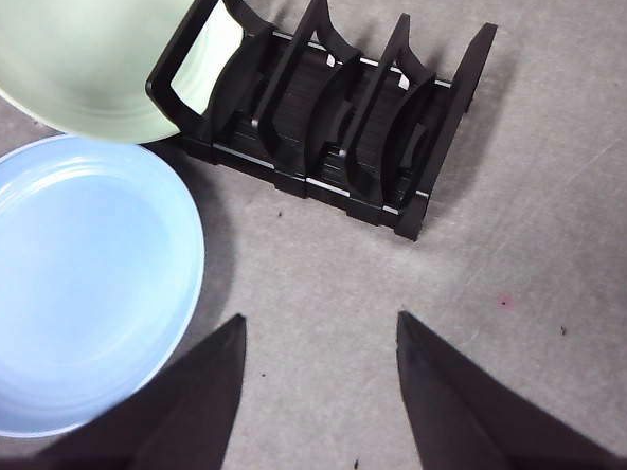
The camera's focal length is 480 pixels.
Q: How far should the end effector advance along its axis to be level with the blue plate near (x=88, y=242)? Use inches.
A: About 8.1 in along the axis.
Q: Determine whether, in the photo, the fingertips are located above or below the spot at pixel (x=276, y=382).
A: The fingertips appear above the spot at pixel (x=276, y=382) in the photo.
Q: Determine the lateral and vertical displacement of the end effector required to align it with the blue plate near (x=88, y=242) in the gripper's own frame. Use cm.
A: Go 16.3 cm left and 6.9 cm down.
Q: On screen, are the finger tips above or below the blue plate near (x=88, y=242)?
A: In the frame, the finger tips are below the blue plate near (x=88, y=242).
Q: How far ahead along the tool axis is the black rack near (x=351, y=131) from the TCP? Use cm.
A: Close to 16.1 cm.
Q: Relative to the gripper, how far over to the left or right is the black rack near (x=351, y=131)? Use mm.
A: Just about 17 mm right.
